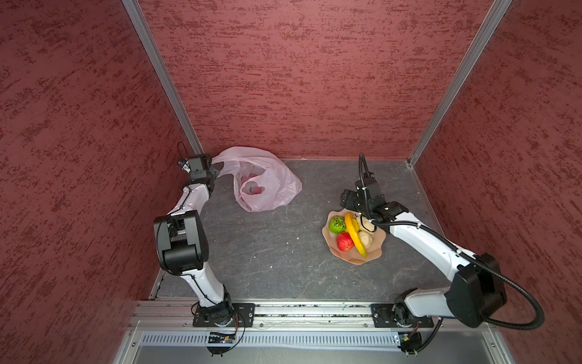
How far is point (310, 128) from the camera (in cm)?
110.2
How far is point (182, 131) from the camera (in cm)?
108.1
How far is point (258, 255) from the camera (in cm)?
88.6
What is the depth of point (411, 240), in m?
0.54
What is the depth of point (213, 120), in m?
1.08
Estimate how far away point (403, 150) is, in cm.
122.9
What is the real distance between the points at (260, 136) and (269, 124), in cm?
9.3
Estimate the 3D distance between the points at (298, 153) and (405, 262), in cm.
74.3
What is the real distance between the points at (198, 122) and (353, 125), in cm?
77.2
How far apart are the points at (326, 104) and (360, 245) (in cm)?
62.5
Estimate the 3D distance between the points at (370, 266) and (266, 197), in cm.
50.4
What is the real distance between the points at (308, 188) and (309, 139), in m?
0.26
